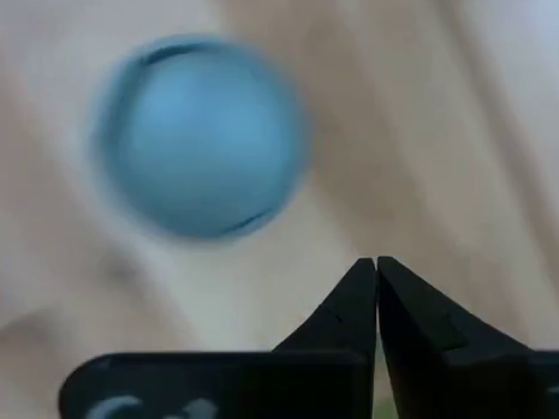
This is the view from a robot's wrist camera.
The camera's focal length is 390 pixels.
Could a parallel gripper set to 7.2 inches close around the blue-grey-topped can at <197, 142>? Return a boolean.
True
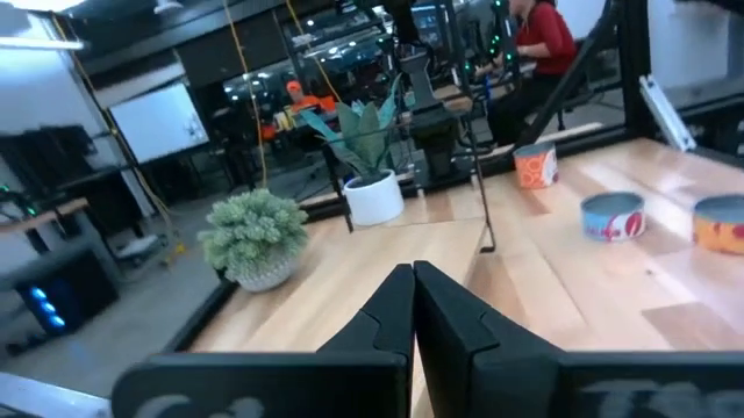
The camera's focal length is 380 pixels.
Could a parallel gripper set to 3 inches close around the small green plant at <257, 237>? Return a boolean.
False
